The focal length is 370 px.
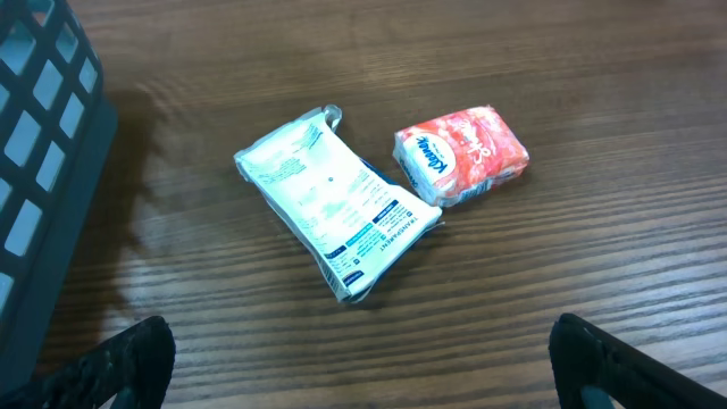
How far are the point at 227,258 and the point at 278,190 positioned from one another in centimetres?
5.4

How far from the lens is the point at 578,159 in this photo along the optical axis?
10.50 inches

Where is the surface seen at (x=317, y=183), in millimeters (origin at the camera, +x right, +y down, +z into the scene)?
(-29, -13, 223)

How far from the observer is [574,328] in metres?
0.085

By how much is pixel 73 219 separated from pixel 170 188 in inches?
2.26

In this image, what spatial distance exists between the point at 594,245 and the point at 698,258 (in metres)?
0.064

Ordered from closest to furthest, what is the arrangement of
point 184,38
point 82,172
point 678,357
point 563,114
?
point 678,357, point 82,172, point 563,114, point 184,38

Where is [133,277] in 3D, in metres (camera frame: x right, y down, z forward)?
(-0.139, 0.043, 0.220)

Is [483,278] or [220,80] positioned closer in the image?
[483,278]

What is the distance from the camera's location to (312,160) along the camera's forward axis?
0.755 feet

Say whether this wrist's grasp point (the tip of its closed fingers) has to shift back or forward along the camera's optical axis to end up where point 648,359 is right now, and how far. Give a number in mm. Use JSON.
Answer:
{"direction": "back", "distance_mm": 24}

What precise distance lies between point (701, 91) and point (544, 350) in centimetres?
27.0

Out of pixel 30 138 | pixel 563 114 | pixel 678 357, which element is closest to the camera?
pixel 30 138

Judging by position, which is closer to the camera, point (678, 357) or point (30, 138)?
point (30, 138)

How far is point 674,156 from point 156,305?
36.6cm

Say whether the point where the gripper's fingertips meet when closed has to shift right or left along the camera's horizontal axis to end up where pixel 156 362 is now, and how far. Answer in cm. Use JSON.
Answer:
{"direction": "left", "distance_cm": 4.9}

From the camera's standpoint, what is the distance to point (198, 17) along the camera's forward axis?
347mm

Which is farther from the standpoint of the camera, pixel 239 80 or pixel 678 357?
pixel 239 80

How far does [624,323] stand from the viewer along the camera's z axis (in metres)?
0.209

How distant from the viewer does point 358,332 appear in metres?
0.206

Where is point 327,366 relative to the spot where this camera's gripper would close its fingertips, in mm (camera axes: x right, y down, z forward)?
(-19, 52, 102)

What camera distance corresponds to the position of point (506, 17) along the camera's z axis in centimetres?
35.0

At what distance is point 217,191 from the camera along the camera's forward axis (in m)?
0.251

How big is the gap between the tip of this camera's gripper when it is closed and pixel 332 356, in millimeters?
116

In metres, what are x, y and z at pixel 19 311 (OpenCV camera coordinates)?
(-0.171, 0.053, 0.181)

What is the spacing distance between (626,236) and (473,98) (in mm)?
147

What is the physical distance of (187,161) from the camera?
26.3cm
